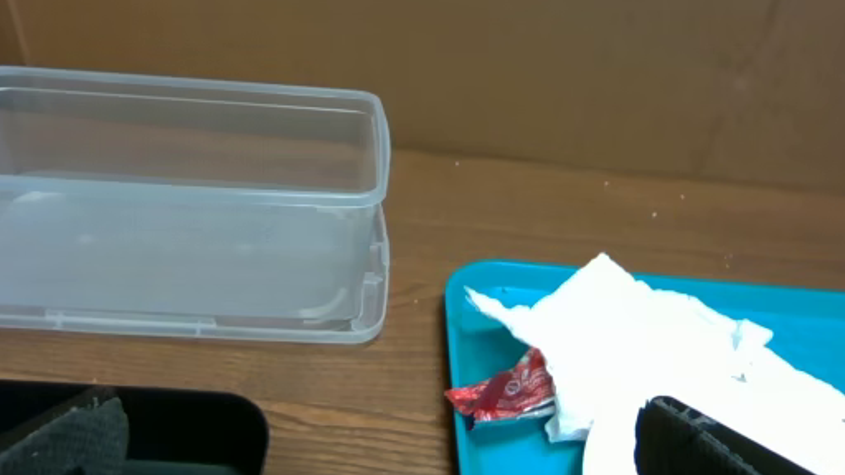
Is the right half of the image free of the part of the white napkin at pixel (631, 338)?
no
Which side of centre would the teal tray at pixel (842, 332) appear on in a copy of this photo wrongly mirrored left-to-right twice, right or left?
right
